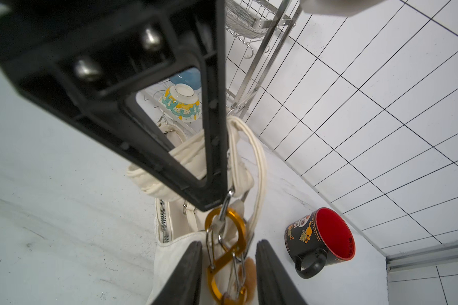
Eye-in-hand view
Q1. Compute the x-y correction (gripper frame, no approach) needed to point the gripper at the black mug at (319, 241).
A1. 18.3 cm right, 22.5 cm down

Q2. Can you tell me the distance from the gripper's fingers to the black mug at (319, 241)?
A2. about 34.1 cm

